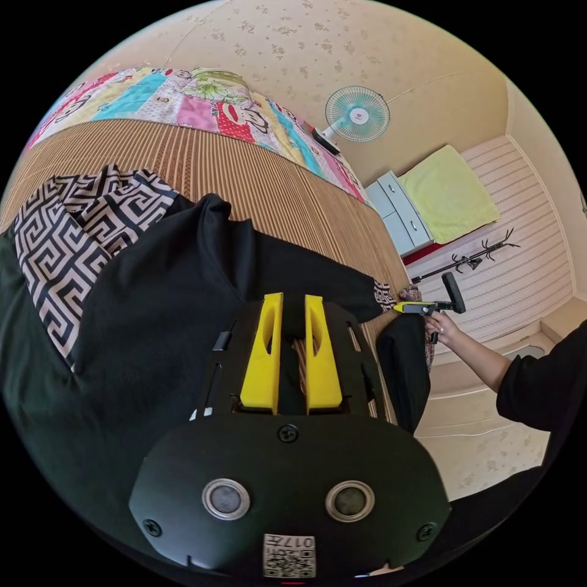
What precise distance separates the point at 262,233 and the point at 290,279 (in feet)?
0.259

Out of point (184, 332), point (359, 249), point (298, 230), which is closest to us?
point (184, 332)

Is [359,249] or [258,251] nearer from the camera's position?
[258,251]

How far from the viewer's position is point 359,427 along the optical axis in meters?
0.046

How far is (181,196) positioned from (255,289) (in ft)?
0.495

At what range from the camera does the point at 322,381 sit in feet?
0.226

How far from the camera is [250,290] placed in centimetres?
18.6

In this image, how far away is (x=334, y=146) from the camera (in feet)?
2.546

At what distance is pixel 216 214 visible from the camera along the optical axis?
170mm

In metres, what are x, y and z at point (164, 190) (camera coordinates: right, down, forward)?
(-0.160, -0.133, 0.147)

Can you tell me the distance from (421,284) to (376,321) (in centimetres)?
191.7

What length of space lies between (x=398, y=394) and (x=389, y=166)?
207.8 centimetres

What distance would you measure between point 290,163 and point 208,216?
38.7cm

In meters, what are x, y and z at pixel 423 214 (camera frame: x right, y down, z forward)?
(1.319, -0.878, 1.367)

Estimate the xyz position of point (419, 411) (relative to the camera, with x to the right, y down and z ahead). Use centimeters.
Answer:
(38.8, 35.0, 39.0)

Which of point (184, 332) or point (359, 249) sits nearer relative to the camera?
point (184, 332)

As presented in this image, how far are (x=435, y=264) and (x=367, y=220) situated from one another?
164.5cm

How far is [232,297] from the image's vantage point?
174mm

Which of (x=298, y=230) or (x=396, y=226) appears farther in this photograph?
(x=396, y=226)

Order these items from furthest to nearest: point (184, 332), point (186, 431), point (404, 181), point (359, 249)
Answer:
point (404, 181)
point (359, 249)
point (184, 332)
point (186, 431)

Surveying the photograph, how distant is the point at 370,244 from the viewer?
1.835 feet

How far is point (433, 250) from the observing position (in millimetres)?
1487

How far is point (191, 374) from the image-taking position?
0.423 ft
